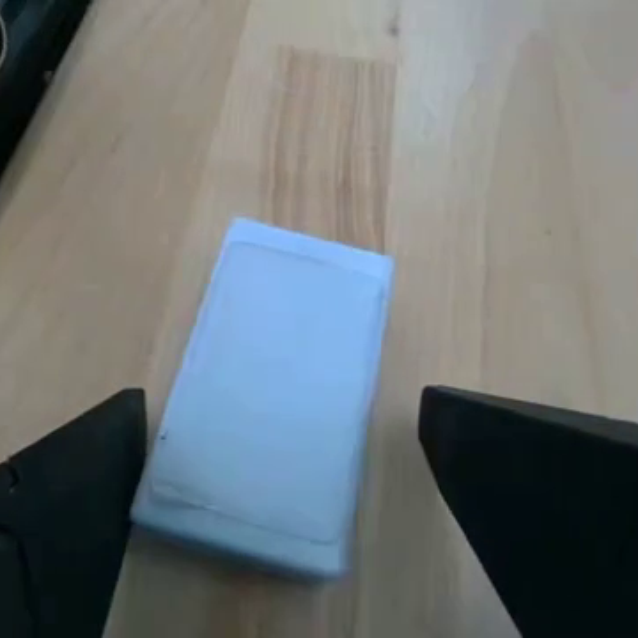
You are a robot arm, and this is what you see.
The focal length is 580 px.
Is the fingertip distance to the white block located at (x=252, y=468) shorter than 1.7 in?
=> Yes.
